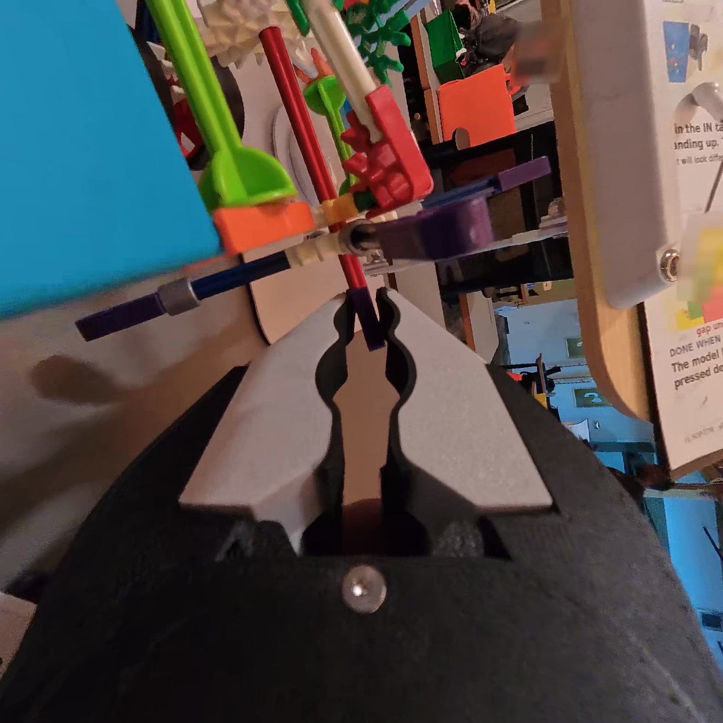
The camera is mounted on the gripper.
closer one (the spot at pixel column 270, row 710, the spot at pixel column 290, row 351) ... The spot at pixel column 270, row 710
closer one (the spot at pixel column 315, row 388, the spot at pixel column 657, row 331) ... The spot at pixel column 315, row 388
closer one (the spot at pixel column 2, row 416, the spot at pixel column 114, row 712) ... The spot at pixel column 114, row 712
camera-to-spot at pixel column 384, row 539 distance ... 16.8 cm
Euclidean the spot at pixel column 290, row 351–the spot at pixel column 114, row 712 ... 6.9 cm
